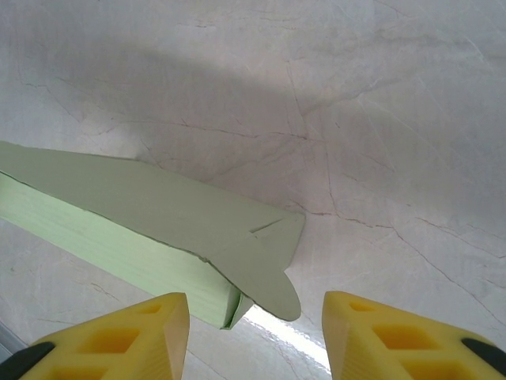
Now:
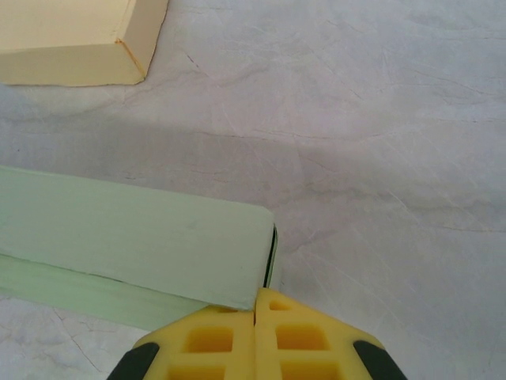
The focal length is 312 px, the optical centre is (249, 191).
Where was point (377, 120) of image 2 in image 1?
out of view
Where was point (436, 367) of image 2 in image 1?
[470, 205]
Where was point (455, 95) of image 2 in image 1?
out of view
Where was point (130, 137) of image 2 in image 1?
out of view
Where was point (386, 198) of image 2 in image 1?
[462, 46]
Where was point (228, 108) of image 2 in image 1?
out of view
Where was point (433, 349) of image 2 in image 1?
[472, 190]
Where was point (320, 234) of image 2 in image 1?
[382, 82]
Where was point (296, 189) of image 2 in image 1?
[365, 36]
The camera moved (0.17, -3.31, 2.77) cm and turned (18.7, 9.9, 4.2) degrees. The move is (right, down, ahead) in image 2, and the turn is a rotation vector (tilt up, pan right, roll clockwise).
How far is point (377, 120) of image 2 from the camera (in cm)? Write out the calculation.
In image 1: out of view, so can't triangulate
Estimated depth ≈ 21.9 cm
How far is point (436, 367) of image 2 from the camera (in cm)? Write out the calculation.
In image 1: (470, 205)
Lens distortion: small
With the camera's turn undone = (470, 205) rotated by (-18.7, -9.9, -4.2) degrees = (411, 291)
Parallax in y = 291 - 367 = -76 px
Pixels from centre = 291 - 191 = 100 px
Depth = (focal length · move down - pixels from centre · move ahead) / parallax = (312 · (-3.31) - 100 · 2.77) / (-76) = (-1032.72 - 277) / (-76) = -1309.72 / (-76) = 17.2 cm
